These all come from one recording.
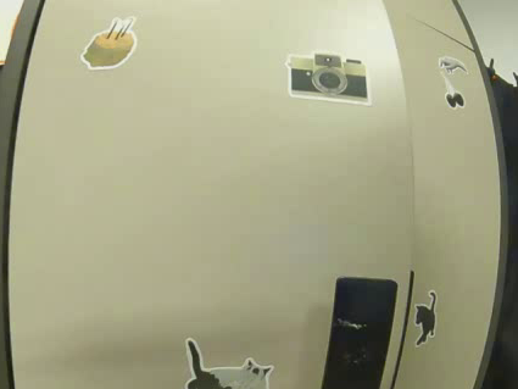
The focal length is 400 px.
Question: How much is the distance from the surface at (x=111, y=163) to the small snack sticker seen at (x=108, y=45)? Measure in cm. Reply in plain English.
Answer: Close to 9.5 centimetres.

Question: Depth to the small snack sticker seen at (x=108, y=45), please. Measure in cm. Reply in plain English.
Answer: I'd estimate 23.0 centimetres.

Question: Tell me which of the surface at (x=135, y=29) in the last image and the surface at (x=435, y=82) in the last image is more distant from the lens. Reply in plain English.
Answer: The surface at (x=435, y=82) in the last image, I'd say.

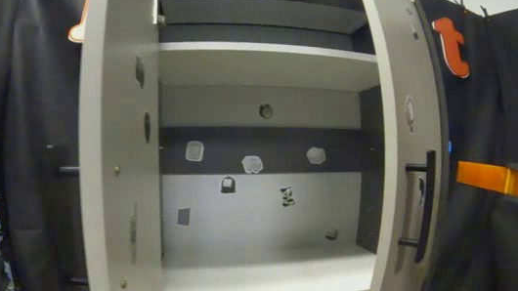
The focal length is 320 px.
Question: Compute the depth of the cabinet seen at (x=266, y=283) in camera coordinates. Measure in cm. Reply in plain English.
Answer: Looks like 51.0 centimetres.

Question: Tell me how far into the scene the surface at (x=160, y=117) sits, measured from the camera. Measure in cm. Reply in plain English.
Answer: About 67.6 centimetres from the camera.

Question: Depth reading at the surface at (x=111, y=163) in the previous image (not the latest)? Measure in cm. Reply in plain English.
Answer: I'd say 21.7 centimetres.

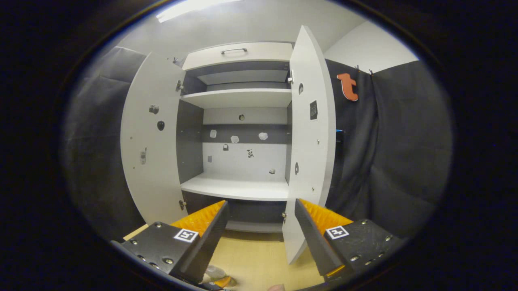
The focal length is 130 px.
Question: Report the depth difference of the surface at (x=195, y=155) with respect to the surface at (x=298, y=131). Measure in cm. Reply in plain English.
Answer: The surface at (x=195, y=155) is 29.0 centimetres farther back.

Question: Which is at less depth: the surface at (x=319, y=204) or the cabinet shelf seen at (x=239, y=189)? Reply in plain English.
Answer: The surface at (x=319, y=204), it seems.

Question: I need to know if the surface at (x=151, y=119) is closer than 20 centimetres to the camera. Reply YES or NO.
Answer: NO

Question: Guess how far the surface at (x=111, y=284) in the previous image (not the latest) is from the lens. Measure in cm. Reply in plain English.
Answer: I'd say 15.5 centimetres.

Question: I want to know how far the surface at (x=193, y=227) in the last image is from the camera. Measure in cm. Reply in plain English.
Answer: Approximately 7.9 centimetres.

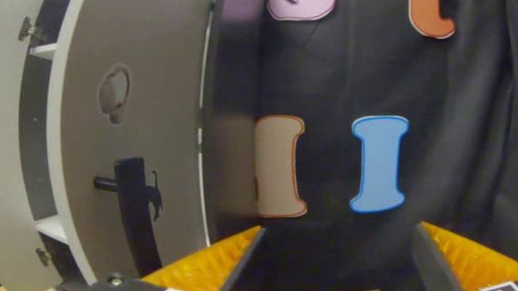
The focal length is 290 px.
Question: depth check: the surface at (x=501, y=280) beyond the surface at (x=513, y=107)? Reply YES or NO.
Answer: NO

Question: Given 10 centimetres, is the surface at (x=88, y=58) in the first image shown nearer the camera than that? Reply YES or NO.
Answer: NO

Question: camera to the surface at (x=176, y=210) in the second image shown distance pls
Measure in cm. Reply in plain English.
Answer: Close to 67.1 centimetres.

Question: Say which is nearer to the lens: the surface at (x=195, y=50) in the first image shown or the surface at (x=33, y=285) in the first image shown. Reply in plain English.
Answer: The nearer one is the surface at (x=33, y=285) in the first image shown.

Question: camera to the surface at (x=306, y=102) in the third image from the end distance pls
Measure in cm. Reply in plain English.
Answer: Approximately 75.4 centimetres.

